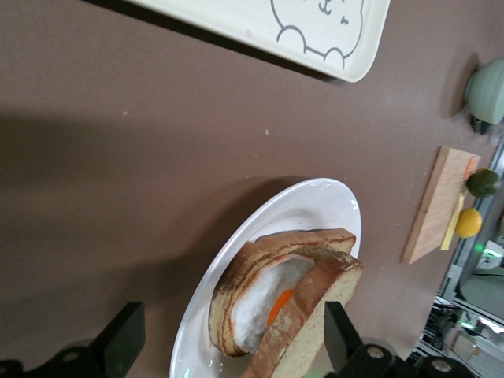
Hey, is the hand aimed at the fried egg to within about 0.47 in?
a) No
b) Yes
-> a) No
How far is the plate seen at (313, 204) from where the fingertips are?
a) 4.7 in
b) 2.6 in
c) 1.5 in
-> a) 4.7 in
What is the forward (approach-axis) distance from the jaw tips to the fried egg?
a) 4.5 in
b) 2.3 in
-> b) 2.3 in
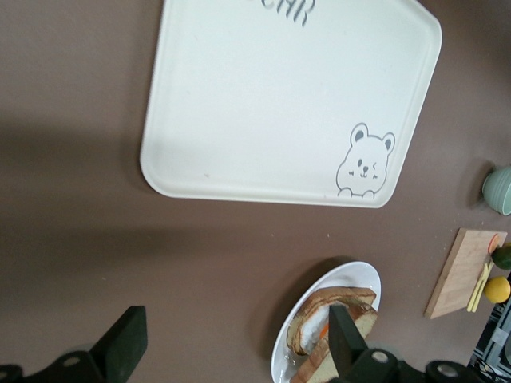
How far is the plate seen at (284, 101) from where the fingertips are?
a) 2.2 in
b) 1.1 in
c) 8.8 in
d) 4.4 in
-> c) 8.8 in
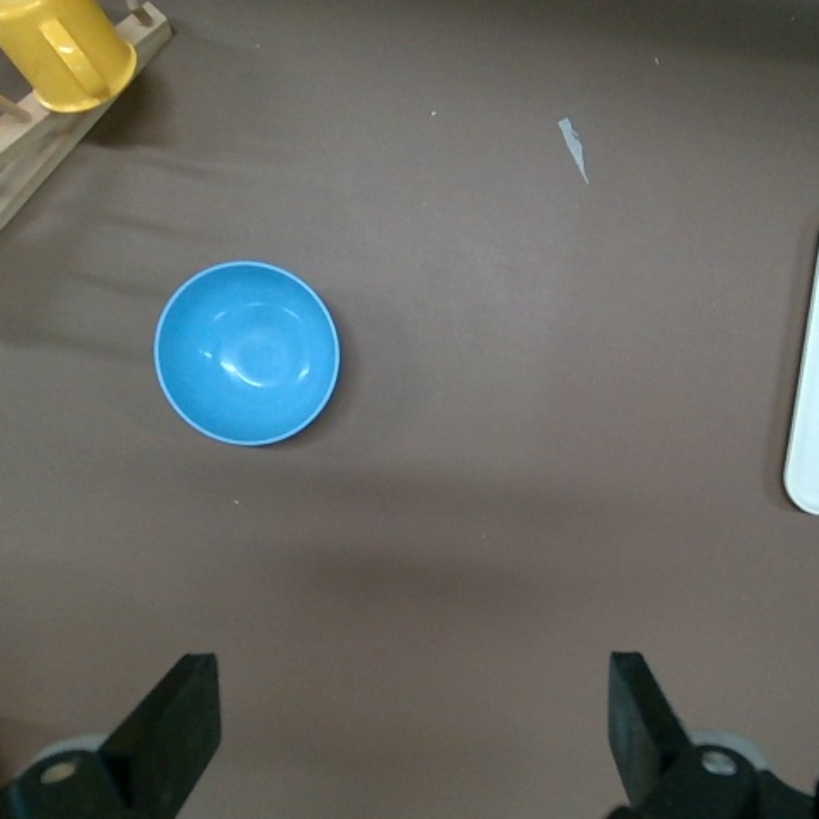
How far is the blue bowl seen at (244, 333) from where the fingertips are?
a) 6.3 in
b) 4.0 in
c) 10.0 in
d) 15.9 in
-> d) 15.9 in
